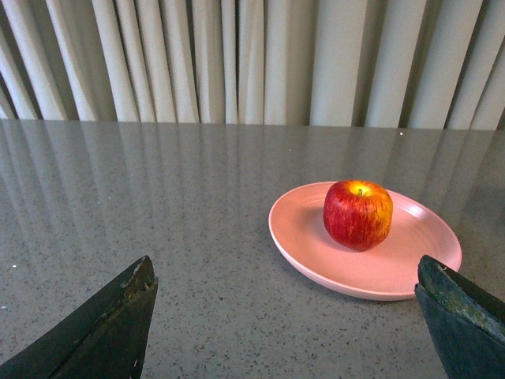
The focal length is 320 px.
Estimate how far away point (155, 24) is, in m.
0.626
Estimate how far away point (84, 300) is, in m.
0.278
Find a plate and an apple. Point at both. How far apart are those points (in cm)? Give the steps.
Plate: pixel (381, 272), depth ≈ 31.0 cm
Apple: pixel (358, 205), depth ≈ 30.4 cm
Difference across the image ≈ 7.1 cm
Depth difference = 31.0 − 30.4 = 0.6 cm
Distance = √(difference across the image² + depth difference²) = √(7.1² + 0.6²) = 7.1 cm
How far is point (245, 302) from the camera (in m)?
0.279
